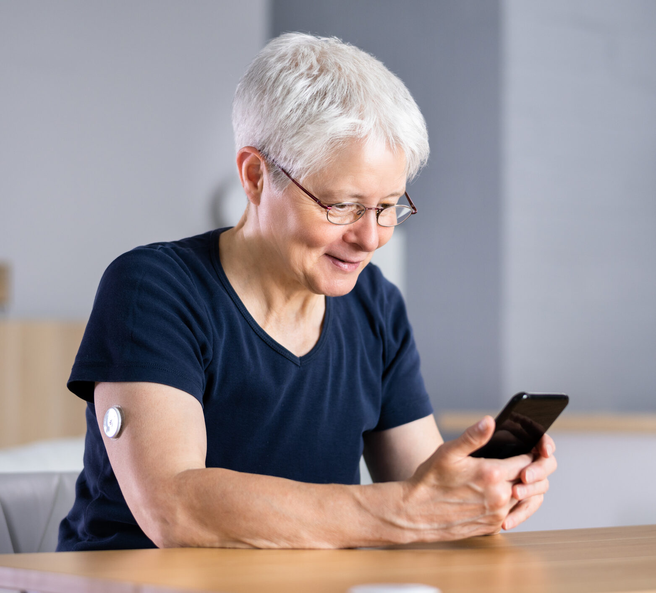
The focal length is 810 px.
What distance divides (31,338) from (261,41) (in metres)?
2.15

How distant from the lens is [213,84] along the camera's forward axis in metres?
4.29

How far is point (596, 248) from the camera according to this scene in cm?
345

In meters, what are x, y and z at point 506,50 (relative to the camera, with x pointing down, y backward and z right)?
(-1.03, -3.38, 0.75)

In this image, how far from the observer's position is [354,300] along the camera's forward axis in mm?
1437

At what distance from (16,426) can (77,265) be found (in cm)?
77

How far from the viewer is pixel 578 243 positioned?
3432 mm

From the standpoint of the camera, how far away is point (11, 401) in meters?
3.20

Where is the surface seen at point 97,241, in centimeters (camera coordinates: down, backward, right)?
(-25, -371, -106)

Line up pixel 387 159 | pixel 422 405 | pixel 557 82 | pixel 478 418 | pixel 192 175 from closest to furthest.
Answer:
pixel 387 159 < pixel 422 405 < pixel 478 418 < pixel 557 82 < pixel 192 175

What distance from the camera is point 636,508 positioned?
2537mm

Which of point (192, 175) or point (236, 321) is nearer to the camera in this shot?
point (236, 321)

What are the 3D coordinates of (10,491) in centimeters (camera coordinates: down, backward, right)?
(32, -132, -52)

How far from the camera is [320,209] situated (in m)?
1.16

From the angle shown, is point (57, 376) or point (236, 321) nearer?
point (236, 321)

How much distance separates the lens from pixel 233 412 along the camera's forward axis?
1.19 metres

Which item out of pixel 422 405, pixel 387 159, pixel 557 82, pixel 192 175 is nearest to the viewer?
pixel 387 159

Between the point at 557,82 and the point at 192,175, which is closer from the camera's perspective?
the point at 557,82

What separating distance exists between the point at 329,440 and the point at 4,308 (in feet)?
8.16

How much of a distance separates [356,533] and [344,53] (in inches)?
27.7

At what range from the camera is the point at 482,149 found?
3.43 m

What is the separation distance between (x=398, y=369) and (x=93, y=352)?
571mm

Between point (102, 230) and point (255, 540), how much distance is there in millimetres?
3077
